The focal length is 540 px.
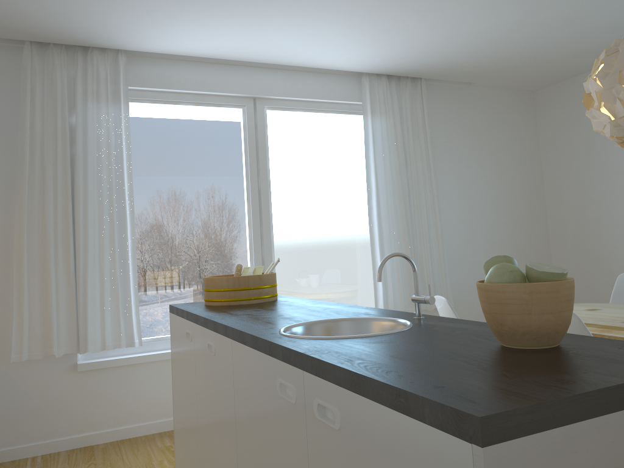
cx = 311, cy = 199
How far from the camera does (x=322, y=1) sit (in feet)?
10.8

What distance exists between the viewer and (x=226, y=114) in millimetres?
4319

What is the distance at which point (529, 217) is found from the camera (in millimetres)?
5424

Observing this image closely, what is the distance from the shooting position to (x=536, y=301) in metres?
1.11

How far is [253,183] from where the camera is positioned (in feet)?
14.1

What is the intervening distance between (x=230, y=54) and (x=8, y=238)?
6.56ft

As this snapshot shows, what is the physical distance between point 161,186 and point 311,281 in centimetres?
143

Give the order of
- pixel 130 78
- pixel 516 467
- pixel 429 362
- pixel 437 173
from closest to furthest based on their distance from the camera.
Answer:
pixel 516 467 < pixel 429 362 < pixel 130 78 < pixel 437 173

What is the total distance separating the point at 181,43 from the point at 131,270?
5.36 ft

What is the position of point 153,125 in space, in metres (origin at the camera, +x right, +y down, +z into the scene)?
(-1.20, -0.56, 4.07)

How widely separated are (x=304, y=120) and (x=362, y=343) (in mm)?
3440

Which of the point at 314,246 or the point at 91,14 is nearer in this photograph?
the point at 91,14

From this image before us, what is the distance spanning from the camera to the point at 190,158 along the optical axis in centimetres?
416

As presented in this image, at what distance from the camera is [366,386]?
99 cm

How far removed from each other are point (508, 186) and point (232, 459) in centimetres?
429

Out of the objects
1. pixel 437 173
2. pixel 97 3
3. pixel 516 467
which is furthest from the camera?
pixel 437 173

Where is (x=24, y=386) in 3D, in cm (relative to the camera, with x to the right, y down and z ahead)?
(-184, 119, 346)

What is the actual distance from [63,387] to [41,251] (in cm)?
90

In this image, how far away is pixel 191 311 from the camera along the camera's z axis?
245cm

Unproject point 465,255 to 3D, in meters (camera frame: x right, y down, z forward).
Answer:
(1.43, 0.51, 5.03)

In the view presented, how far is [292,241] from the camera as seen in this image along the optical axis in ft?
14.5

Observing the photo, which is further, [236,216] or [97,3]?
[236,216]

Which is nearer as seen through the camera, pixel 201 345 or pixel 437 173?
pixel 201 345
